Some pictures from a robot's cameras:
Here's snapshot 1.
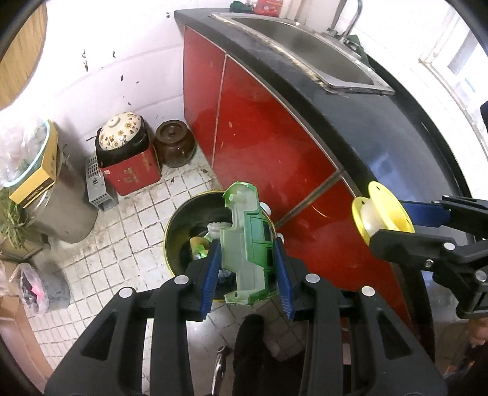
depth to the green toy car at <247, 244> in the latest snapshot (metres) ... 0.12
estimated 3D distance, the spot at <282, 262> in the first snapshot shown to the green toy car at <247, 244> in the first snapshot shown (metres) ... 0.03
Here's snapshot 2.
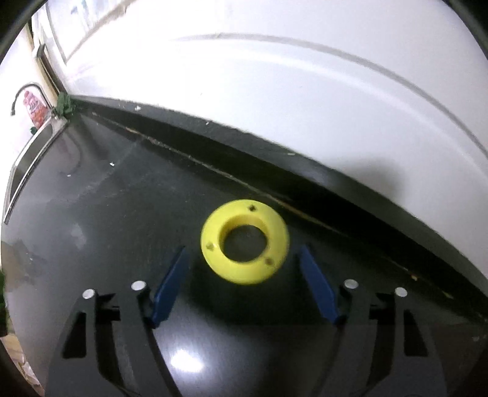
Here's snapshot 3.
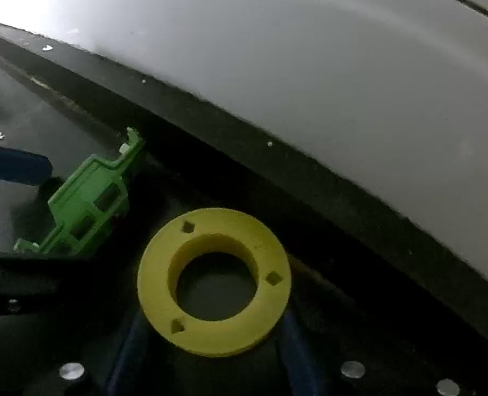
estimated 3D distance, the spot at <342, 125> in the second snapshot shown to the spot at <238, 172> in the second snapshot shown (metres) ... 0.10
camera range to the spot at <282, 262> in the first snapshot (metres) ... 0.09
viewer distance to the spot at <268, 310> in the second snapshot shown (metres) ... 0.12
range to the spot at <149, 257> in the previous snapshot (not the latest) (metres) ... 0.14
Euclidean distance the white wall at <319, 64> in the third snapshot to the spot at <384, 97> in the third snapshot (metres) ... 0.02
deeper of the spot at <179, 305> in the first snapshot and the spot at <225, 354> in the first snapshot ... spot at <225, 354> in the first snapshot
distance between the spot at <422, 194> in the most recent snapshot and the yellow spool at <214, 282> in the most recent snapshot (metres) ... 0.09
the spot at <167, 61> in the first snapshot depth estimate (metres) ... 0.67
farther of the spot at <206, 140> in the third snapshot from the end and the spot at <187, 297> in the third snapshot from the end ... spot at <206, 140> in the third snapshot from the end
